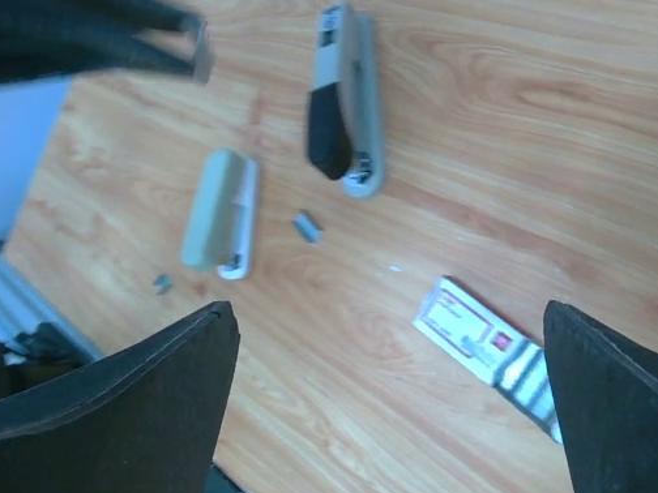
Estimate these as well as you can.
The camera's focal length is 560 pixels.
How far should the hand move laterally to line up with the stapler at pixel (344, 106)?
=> 2.7 cm left.
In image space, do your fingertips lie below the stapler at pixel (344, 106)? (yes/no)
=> Yes.
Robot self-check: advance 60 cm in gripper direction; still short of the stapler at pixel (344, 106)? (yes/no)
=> No.
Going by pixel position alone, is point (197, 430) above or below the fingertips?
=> Below.
